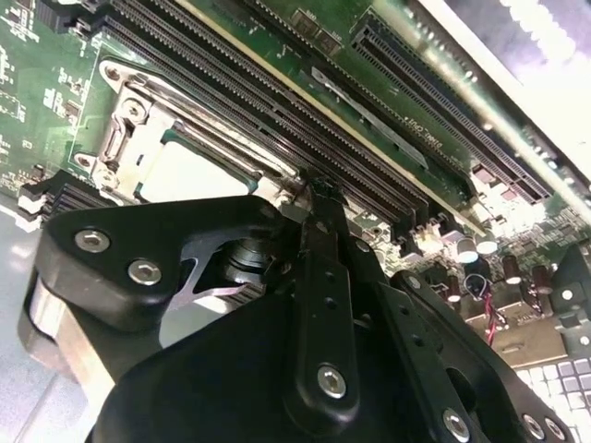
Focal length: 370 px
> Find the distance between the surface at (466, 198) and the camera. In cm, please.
~13.4 centimeters
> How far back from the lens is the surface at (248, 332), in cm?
~7.2 centimeters
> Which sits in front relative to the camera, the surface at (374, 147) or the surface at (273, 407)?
the surface at (273, 407)
